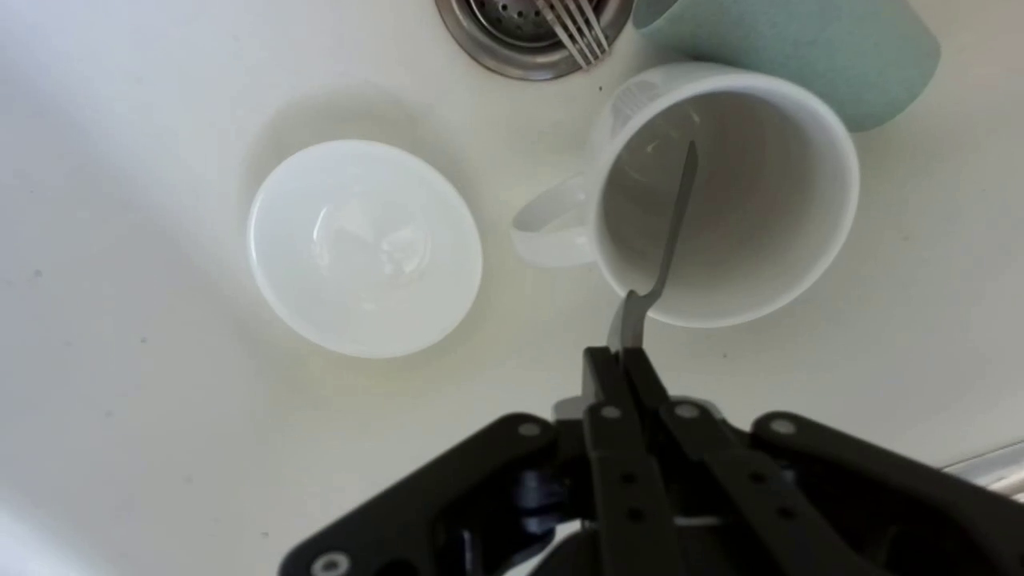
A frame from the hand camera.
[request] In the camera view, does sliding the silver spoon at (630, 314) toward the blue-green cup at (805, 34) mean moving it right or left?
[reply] right
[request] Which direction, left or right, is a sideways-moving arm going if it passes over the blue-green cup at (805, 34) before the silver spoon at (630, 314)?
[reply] left
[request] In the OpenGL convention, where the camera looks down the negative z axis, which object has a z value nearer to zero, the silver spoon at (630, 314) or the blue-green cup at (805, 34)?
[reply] the silver spoon
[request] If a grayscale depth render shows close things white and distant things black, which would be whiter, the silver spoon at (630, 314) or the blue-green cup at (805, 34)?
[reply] the silver spoon
